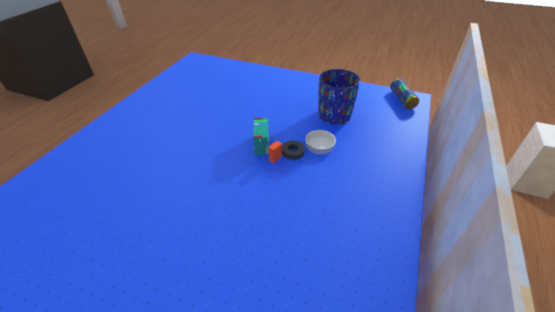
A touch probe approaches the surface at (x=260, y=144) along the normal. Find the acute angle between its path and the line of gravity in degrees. 90
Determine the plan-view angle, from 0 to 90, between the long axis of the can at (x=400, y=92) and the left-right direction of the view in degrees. 83
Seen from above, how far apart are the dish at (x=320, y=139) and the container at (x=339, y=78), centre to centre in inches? 6.8
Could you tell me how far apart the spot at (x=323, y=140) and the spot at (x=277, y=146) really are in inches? 6.8
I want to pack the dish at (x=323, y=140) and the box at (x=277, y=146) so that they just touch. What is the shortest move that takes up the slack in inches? 3.2
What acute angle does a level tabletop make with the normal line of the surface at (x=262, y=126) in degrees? 90
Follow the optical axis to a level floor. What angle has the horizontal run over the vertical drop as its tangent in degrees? 48
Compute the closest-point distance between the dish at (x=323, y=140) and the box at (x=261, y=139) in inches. 4.4
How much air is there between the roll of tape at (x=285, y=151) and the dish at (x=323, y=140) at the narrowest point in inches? 0.4
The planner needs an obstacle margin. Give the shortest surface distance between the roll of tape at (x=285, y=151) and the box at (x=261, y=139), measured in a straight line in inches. 1.6
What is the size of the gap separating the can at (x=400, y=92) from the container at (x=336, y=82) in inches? 7.3
